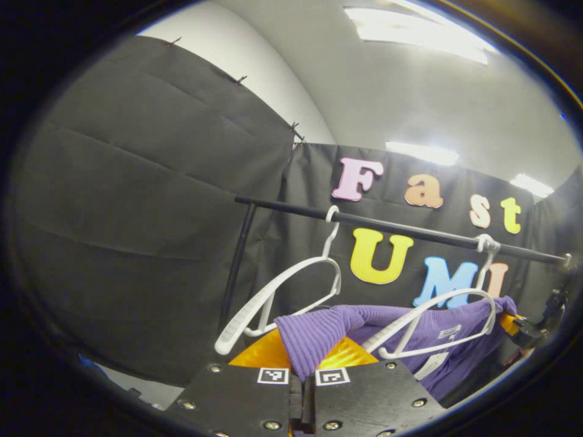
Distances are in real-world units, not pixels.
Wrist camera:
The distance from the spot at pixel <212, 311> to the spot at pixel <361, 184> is 1.28 m.
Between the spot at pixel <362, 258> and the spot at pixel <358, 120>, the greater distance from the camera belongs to the spot at pixel <358, 120>.
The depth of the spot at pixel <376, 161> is 1.27 m.
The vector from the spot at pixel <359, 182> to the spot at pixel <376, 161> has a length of 0.26 m.
